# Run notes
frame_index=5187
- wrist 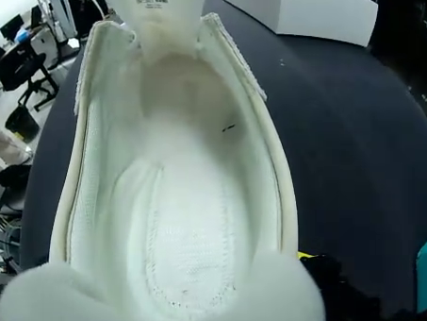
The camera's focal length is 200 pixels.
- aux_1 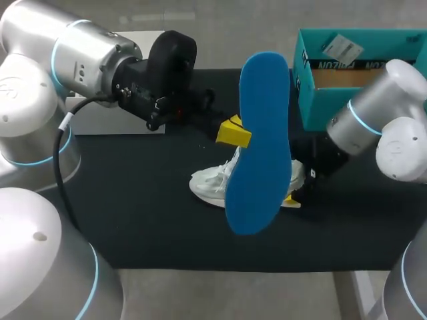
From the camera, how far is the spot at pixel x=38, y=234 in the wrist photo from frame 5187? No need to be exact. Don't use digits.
thirteen centimetres

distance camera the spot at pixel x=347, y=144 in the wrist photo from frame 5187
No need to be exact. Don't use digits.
eighteen centimetres

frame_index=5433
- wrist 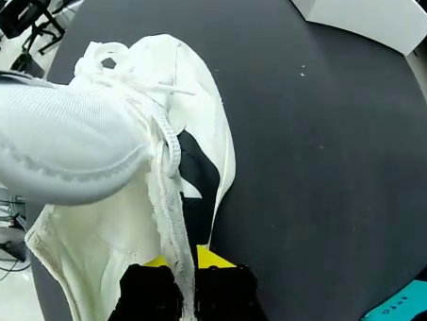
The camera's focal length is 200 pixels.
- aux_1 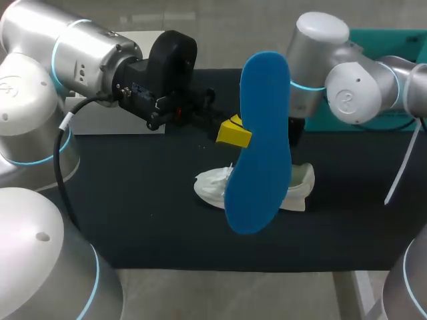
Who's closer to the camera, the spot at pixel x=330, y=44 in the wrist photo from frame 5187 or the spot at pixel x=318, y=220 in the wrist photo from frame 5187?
the spot at pixel x=318, y=220 in the wrist photo from frame 5187

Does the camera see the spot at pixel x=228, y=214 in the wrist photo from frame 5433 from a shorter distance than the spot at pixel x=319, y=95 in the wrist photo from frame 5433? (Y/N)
Y

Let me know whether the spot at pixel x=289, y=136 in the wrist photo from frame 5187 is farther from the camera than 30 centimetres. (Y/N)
N

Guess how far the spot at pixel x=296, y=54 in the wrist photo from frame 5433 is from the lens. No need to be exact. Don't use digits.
twenty-one centimetres

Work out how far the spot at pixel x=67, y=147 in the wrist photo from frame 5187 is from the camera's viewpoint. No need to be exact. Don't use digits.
eighteen centimetres

